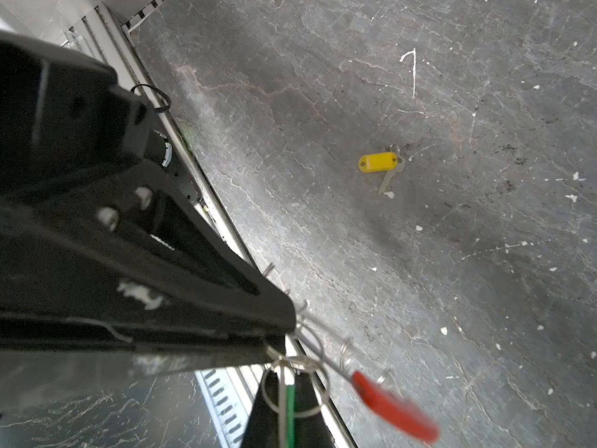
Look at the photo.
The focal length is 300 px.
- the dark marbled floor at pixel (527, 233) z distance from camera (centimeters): 35.2
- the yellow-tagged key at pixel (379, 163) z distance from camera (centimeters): 38.8
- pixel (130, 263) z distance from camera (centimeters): 7.3
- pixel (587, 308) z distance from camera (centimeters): 33.2
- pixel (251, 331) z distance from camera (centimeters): 9.6
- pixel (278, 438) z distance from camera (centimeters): 7.1
